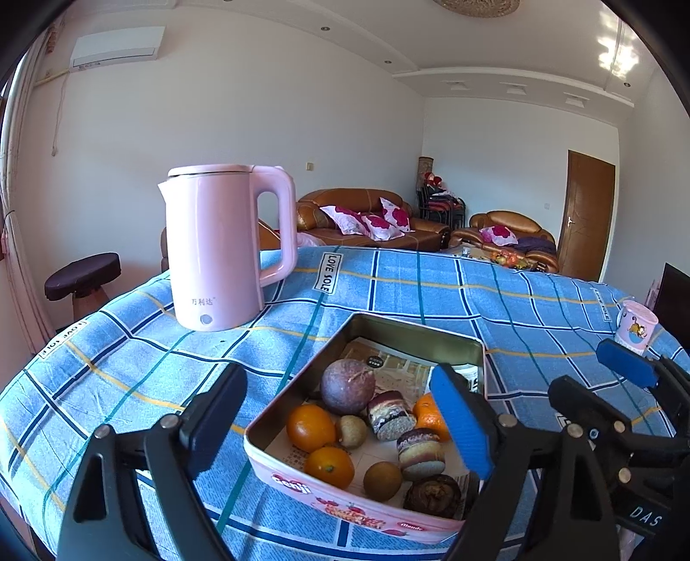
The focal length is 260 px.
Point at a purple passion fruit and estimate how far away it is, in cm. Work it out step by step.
Pixel: (347, 386)
Endpoints: (320, 386), (375, 386)
Size in pixels = 375 - 320 = 55 px
True size ≈ 4.4 cm
Depth = focal length · true size / size in pixels = 260 · 4.4 / 55 = 20.8 cm
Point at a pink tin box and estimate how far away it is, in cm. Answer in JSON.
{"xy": [345, 505], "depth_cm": 11.4}
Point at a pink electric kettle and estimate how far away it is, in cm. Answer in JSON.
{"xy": [220, 246], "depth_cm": 30.5}
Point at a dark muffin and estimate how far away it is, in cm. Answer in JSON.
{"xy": [434, 496], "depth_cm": 11.8}
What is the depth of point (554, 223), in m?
2.88
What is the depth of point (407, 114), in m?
3.44
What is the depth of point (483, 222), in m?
3.32
